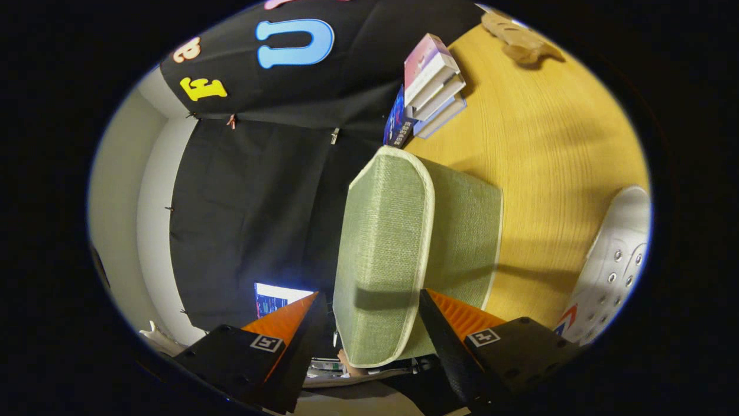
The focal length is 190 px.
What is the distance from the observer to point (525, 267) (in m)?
0.158

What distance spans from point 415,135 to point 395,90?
493 mm

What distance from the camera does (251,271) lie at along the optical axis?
3.077 feet

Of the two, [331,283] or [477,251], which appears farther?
[331,283]

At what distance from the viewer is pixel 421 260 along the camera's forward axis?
16.0cm

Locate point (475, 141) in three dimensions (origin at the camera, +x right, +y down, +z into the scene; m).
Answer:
(0.171, -0.126, 0.266)

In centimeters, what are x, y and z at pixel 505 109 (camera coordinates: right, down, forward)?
(19.6, -16.8, 19.5)

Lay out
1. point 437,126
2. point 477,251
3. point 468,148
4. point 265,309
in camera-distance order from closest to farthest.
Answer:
point 477,251
point 468,148
point 437,126
point 265,309

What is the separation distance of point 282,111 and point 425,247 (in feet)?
3.769

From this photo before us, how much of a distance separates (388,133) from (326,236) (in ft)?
2.238

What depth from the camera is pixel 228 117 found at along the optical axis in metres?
0.893

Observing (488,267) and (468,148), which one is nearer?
(488,267)

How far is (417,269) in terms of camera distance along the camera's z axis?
15.9 cm

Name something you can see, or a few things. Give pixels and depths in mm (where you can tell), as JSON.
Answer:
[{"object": "stacked books", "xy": [433, 83], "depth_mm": 250}, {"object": "tabletop", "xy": [545, 142]}, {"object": "shoe", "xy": [610, 273]}, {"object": "storage box", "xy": [397, 243], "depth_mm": 160}]

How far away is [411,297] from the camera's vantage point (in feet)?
0.510

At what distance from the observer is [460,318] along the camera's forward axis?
0.298 ft

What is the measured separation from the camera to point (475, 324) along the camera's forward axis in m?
0.080

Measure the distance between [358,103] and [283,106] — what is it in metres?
0.423
